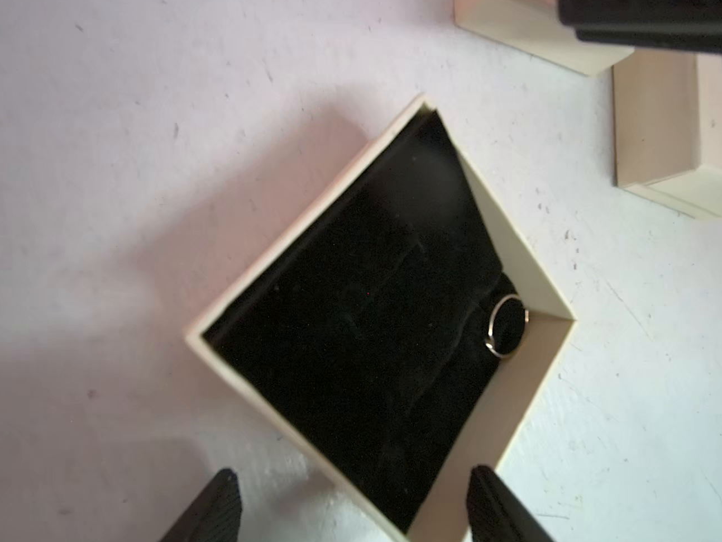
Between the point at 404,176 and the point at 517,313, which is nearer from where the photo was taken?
the point at 404,176

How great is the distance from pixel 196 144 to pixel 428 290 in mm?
75

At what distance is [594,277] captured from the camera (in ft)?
0.598

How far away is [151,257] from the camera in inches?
3.84

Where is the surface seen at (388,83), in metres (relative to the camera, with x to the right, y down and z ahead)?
(0.010, -0.063, 0.137)

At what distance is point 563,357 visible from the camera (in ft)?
0.550

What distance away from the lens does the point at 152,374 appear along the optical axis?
0.313 feet

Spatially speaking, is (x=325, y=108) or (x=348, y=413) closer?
(x=348, y=413)

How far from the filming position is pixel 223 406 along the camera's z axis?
10.2cm

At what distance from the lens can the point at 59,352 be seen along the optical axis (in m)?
0.087

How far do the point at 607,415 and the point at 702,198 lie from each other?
11.6 centimetres

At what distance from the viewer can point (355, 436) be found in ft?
0.297

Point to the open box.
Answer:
(516,261)

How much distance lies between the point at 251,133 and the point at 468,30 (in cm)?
10.6

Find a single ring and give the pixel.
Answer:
(506, 326)

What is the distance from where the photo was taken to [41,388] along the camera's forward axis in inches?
3.34

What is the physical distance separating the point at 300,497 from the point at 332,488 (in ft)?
0.034

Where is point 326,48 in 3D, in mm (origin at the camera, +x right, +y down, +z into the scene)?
(-12, -69, 126)

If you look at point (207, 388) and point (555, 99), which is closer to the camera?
point (207, 388)
